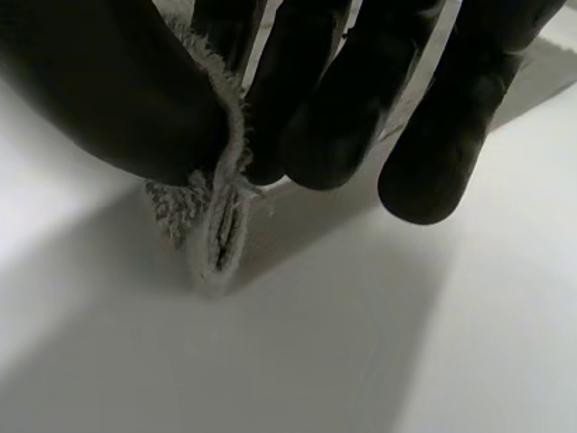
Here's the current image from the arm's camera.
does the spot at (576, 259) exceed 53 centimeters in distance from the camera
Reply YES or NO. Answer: NO
